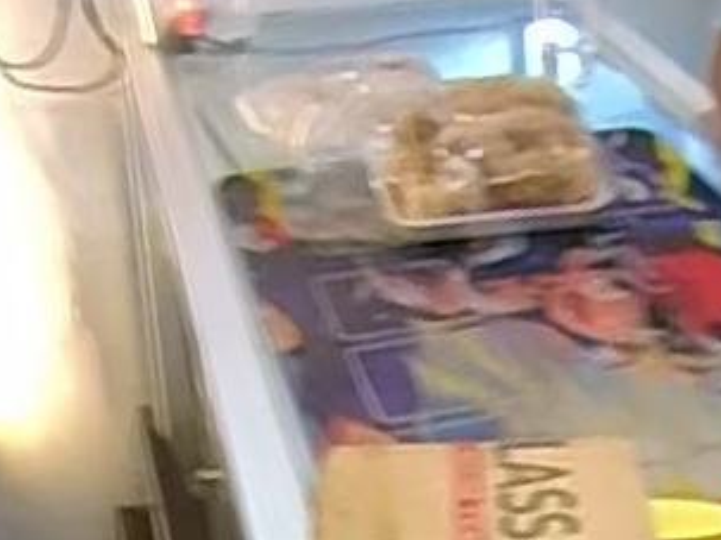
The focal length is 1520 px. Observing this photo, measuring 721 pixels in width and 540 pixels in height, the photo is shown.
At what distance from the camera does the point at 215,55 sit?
1225 mm

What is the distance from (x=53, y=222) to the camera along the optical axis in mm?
1331

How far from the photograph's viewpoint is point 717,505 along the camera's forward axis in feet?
2.084

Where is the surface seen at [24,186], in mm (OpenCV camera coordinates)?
(-280, -70, 1305)

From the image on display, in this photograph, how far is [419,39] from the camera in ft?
4.207

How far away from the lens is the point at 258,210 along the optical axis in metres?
0.919

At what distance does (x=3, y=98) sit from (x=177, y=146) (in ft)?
0.459

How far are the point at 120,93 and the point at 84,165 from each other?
97 millimetres

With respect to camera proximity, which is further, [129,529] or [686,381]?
[129,529]

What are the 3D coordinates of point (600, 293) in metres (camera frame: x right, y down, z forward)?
(0.129, 0.013, 0.810)

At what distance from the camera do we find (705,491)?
2.117 ft

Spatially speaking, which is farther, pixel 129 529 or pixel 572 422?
pixel 129 529

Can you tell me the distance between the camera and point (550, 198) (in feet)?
2.814

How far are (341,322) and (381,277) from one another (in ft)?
0.171

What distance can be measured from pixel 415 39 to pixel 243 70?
0.489 feet

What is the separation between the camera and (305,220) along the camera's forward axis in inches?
35.45

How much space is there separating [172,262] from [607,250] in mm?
571

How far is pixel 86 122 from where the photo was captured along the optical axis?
1250 millimetres

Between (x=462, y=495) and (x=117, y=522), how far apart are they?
80.1 cm

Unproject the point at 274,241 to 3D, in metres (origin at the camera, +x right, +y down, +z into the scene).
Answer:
(-0.049, -0.017, 0.889)
